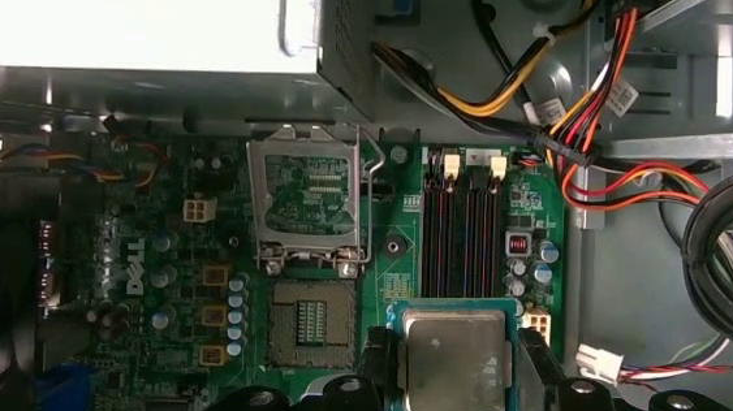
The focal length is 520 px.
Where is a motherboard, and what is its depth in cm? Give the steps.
Position in the image: (229, 273)
Opposite edges: (60, 295), (562, 292)
Size in the image = sqrt((562 - 60)^2 + (295 - 292)^2) = 502 px
Real size ≈ 23.6 cm
Distance from the camera = focal length * real size / size in the image = 520 * 23.6 / 502 = 24.4 cm
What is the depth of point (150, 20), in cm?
10.1
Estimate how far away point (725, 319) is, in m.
0.211
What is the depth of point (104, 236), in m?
0.240
